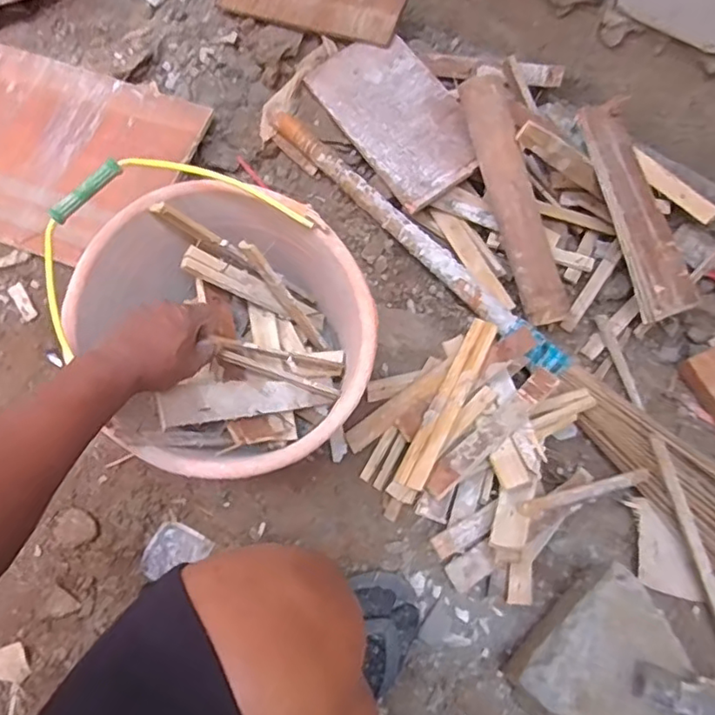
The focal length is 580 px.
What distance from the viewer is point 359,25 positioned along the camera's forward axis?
97.1 cm

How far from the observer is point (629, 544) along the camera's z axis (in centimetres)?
73.5

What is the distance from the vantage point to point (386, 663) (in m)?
0.647

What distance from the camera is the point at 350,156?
37.23 inches

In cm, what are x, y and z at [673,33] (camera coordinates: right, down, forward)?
(42.3, -43.3, 78.2)

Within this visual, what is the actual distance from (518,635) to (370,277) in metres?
0.518

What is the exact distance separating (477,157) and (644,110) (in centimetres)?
29.1

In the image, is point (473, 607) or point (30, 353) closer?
point (473, 607)

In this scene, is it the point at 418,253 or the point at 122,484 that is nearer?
the point at 122,484

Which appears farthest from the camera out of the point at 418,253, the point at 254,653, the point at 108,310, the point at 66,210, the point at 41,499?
the point at 418,253

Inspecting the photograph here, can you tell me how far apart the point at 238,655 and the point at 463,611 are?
1.698 feet

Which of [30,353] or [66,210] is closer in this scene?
[66,210]

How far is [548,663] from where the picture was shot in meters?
0.603

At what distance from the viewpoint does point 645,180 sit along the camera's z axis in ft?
2.780

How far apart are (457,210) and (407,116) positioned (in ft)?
0.566

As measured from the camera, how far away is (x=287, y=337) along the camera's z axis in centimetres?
73.7

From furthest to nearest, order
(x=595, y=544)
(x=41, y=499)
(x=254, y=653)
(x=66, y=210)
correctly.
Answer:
(x=595, y=544) → (x=66, y=210) → (x=41, y=499) → (x=254, y=653)

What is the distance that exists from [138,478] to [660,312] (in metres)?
0.727

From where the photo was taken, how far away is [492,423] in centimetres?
71.3

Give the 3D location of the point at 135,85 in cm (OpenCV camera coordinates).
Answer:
(-35.3, -43.2, 92.9)

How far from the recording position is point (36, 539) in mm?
732

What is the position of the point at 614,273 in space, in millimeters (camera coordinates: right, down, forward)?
(383, -125, 872)

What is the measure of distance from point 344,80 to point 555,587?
81.3 cm
